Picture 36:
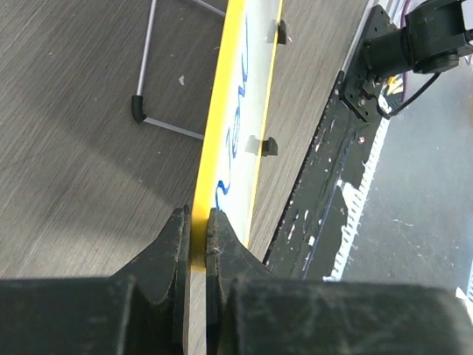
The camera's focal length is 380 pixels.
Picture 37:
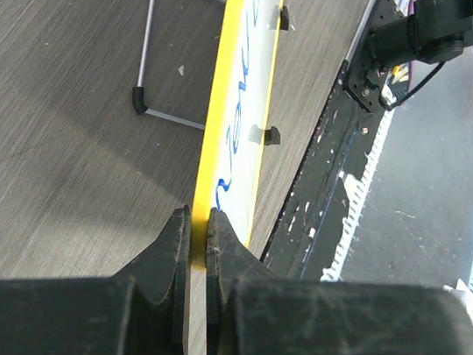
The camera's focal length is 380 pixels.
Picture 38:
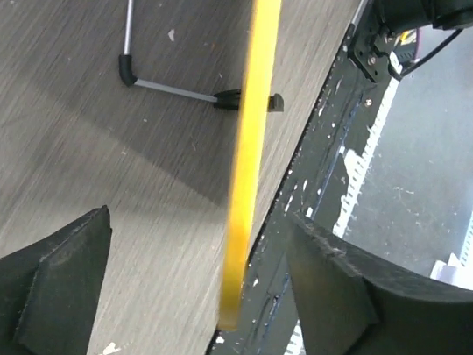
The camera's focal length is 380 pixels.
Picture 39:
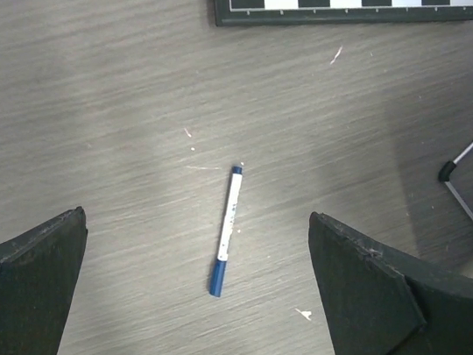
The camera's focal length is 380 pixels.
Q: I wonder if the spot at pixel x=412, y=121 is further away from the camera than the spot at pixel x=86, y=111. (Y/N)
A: Y
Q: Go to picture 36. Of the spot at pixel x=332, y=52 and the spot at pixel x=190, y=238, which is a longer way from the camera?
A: I'd go with the spot at pixel x=332, y=52.
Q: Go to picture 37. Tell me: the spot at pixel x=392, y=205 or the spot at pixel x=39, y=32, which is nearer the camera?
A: It looks like the spot at pixel x=39, y=32 is nearer.
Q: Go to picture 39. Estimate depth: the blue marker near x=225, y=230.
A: 16.0 inches from the camera.
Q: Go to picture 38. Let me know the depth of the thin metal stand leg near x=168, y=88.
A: The thin metal stand leg near x=168, y=88 sits about 13.2 inches away.
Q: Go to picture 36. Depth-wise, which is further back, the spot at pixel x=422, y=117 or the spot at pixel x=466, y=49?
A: That would be the spot at pixel x=422, y=117.
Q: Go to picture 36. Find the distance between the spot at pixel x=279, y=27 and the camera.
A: It's roughly 19.0 inches from the lens.
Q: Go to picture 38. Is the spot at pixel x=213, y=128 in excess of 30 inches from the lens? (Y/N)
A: N
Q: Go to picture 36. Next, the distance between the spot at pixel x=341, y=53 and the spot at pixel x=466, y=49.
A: Looks like 6.1 inches.
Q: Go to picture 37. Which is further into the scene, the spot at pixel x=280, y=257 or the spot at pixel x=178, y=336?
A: The spot at pixel x=280, y=257 is further.
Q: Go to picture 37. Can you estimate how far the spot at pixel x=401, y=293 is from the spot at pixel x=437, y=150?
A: About 28.9 inches apart.
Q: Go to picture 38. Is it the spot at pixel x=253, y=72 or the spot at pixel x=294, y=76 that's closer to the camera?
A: The spot at pixel x=253, y=72 is nearer.
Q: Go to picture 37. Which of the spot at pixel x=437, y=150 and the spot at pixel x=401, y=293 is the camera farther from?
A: My answer is the spot at pixel x=437, y=150.
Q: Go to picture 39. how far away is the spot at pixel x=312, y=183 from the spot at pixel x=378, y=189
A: They're about 3.3 inches apart.
